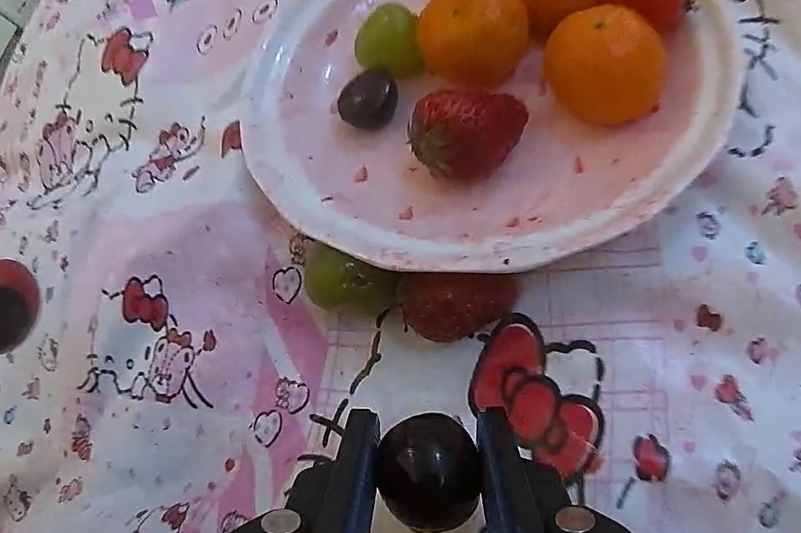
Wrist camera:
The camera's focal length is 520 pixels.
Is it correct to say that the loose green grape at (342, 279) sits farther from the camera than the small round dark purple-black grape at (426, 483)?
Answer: yes
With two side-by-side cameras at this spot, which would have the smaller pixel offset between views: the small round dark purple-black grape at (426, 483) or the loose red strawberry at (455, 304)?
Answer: the loose red strawberry
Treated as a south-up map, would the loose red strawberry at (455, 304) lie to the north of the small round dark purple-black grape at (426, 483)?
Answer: no
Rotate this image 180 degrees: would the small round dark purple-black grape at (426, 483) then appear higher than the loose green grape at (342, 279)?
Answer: yes
